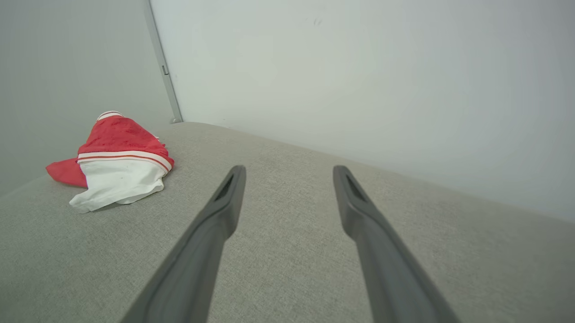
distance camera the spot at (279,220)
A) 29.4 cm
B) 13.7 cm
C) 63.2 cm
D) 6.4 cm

A)

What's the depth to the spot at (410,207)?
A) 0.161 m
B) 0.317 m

B)

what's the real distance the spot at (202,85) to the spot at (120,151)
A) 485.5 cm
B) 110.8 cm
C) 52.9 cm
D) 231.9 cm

C)

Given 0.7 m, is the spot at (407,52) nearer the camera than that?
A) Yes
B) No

A)

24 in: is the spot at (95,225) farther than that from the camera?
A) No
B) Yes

A)

